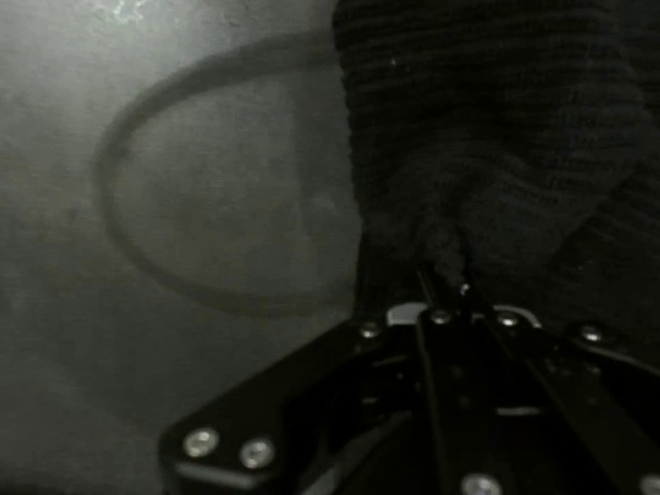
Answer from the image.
Input: the depth at the spot at pixel x=513, y=170 in m? Roughly is fine. Tell me briefly.
Output: Around 0.15 metres.
Input: Estimate depth: the worktop seen at x=40, y=276. Answer in m. Roughly is fine. Tell me briefly.
Output: 0.23 metres or so.
Input: What's the distance from my viewpoint to the spot at pixel x=14, y=146 in m? Roughly is fine. Answer in a sentence.
Output: I'd estimate 0.21 metres.
Input: how far away is the spot at pixel x=69, y=354 from the camera in this shot
Answer in m. Roughly is fine. Answer in a sentence.
Output: It's 0.25 metres away.
